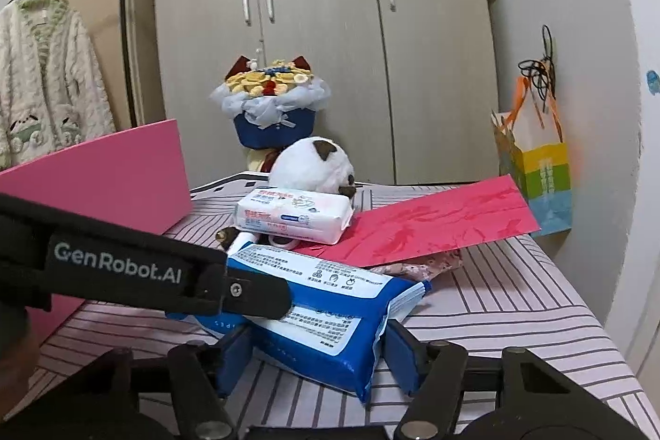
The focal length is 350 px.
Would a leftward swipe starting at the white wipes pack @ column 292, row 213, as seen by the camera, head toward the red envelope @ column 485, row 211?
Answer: no
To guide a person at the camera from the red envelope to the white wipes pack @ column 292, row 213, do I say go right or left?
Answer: left
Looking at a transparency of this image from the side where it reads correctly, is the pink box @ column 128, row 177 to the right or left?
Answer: left
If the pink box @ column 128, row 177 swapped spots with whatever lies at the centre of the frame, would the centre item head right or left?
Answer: left
